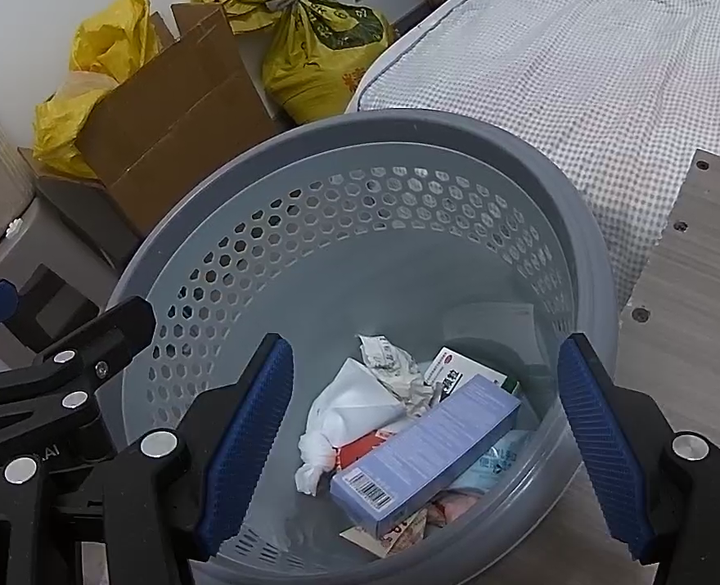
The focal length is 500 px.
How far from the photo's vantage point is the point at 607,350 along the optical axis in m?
0.158

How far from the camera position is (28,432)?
0.101 m

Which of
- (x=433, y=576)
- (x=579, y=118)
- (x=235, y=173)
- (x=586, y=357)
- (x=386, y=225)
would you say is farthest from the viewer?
(x=579, y=118)

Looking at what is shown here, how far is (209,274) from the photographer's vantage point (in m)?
0.322

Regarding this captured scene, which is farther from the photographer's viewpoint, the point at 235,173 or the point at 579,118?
the point at 579,118

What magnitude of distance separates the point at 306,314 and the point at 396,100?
10.29 inches

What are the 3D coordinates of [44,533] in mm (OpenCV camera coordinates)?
(-52, 41, 64)

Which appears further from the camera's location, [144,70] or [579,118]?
[144,70]

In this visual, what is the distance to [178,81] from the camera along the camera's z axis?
0.855 meters

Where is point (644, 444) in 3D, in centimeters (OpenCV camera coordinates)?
(4.8, 2.8, 7.5)

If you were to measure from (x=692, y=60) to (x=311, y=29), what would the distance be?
0.979m

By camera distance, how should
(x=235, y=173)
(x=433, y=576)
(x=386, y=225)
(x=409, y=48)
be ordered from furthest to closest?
(x=409, y=48) > (x=386, y=225) > (x=235, y=173) > (x=433, y=576)

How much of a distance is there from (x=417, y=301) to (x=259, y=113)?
805 millimetres

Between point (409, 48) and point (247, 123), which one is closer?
point (409, 48)

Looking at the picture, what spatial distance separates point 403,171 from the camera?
0.984 feet

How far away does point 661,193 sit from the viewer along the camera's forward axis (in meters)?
0.335

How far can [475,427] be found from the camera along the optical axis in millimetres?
341

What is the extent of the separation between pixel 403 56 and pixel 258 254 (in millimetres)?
368

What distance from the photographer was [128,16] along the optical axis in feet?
2.440

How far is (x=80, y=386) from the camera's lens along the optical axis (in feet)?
0.403

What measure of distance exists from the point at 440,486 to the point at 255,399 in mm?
257

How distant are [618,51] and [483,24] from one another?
17.3cm

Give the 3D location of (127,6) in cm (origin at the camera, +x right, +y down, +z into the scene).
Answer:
(-44.5, -49.6, 74.0)
